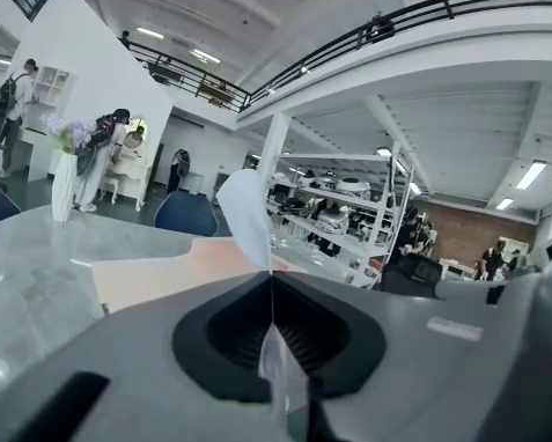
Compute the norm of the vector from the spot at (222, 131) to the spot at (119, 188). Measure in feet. 12.2 ft
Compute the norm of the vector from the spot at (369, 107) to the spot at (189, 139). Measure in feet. 16.0 ft
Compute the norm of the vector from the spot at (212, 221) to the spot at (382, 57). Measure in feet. 7.5 ft
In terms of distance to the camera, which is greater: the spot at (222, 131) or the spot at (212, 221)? the spot at (222, 131)
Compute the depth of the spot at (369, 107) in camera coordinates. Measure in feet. 6.0 ft
